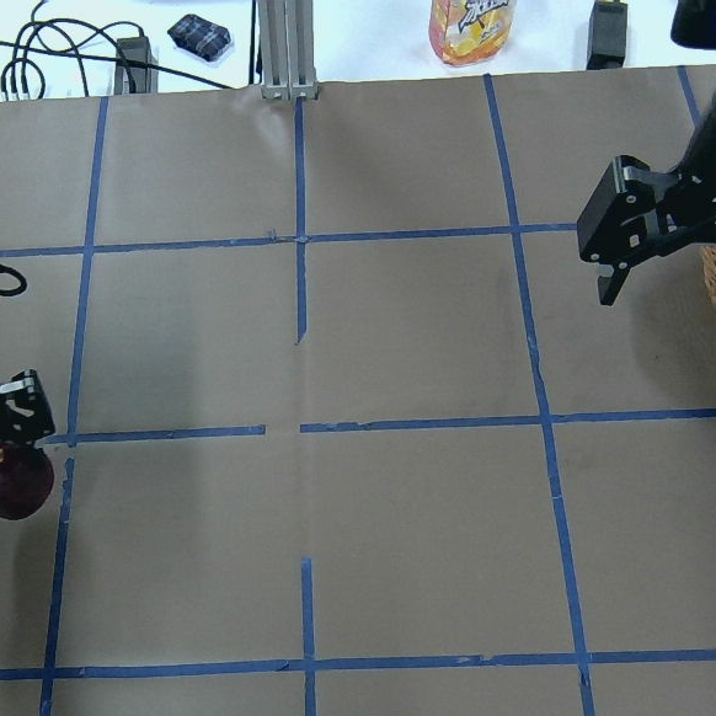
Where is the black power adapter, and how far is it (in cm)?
(608, 22), 116.1 cm
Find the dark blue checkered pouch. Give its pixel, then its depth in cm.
(203, 38), 120.6 cm
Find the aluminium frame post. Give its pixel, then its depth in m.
(288, 69), 1.027 m
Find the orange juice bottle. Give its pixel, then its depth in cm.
(461, 32), 114.9 cm
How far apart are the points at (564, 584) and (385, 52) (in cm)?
80.1
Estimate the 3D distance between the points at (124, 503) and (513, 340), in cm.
44.0
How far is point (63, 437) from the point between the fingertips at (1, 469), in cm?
12.8
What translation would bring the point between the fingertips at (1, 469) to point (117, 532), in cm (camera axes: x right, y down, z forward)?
9.1, 6.4, 7.1
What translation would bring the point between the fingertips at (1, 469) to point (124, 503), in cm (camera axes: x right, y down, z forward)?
9.5, 3.7, 8.9
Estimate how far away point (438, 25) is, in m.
1.17
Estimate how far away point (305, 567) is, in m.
0.82
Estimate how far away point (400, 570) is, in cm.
81.9
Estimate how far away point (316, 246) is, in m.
0.98
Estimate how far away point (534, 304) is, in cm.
93.3
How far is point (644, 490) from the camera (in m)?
0.83
